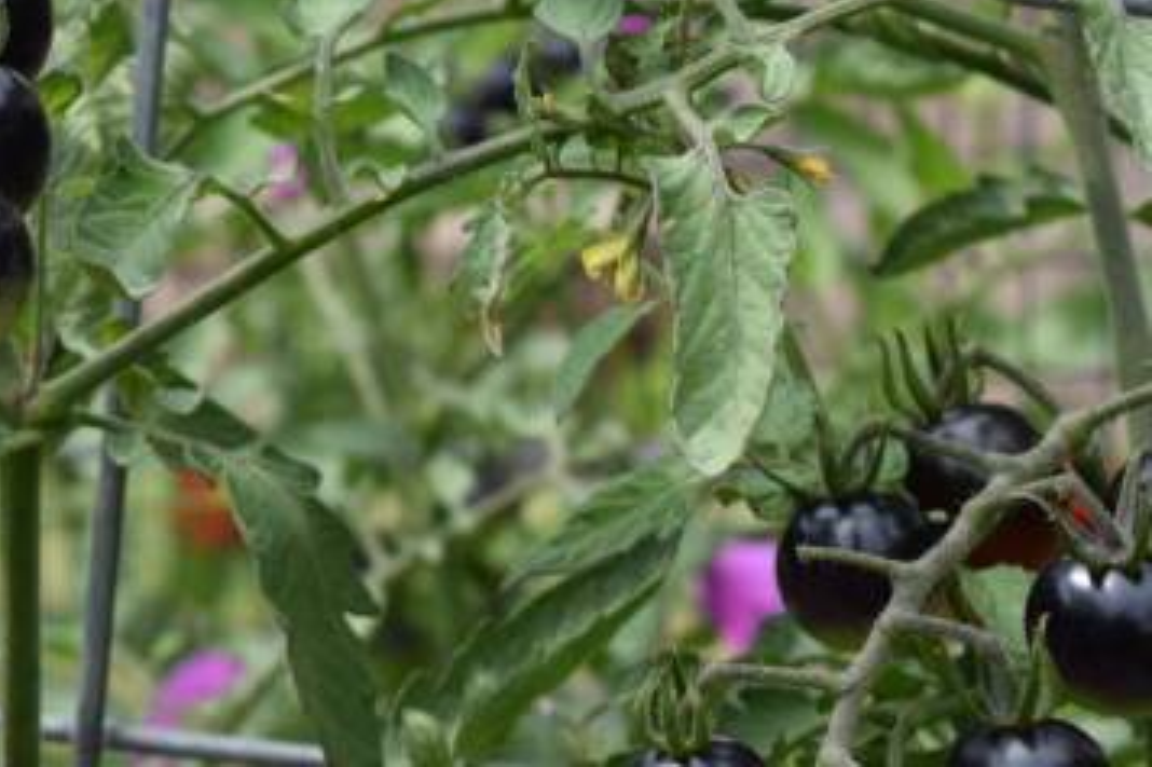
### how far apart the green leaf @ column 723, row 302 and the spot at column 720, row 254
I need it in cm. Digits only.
0.7

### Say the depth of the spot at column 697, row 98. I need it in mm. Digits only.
708

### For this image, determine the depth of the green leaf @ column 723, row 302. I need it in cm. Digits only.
66.1

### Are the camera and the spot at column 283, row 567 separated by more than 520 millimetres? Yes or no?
yes

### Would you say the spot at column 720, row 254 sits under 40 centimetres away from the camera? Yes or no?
no

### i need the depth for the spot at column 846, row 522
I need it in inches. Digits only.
27.8

